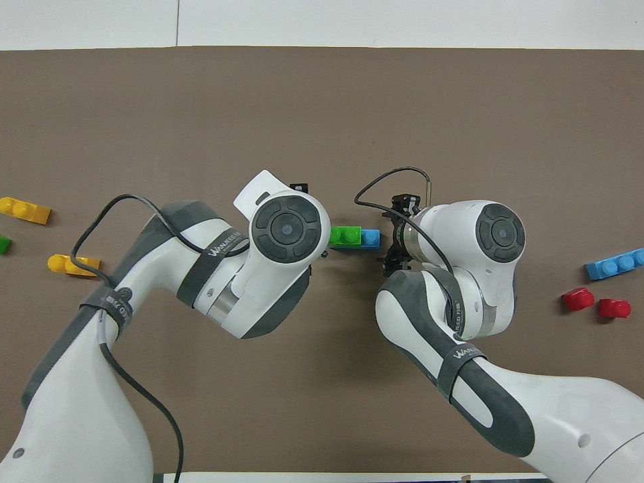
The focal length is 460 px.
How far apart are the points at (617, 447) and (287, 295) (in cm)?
33.3
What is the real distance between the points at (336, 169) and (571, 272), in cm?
47.8
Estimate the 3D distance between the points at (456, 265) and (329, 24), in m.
0.589
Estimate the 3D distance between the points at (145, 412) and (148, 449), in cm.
50.0
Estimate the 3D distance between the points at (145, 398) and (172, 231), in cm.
49.3
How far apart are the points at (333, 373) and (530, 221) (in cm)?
46.2
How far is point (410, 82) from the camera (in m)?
0.891
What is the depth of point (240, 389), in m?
0.828
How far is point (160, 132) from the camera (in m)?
0.880
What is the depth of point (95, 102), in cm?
88.8
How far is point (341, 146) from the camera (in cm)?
87.9
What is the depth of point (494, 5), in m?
0.914
